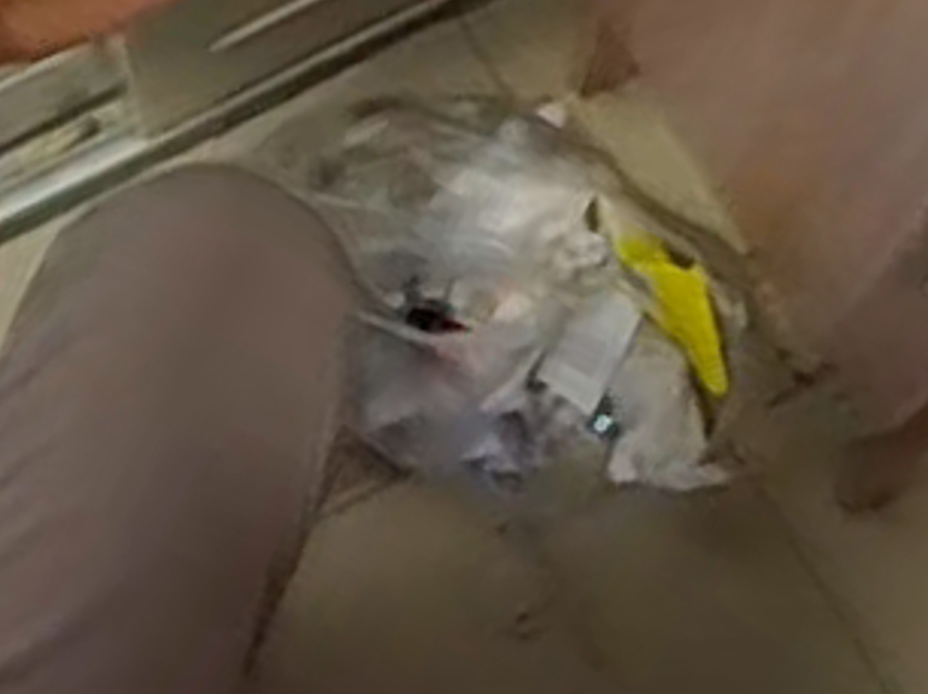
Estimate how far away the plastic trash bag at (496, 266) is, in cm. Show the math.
Opposite edges: (249, 154), (728, 476)
Actual size ≈ 29.3 cm
Size in pixels = √((728 - 249)² + (476 - 154)²) = 577 px
Focal length ≈ 1960 px
Depth = focal length × actual size / size in pixels = 1960 × 29.3 / 577 = 99.5 cm
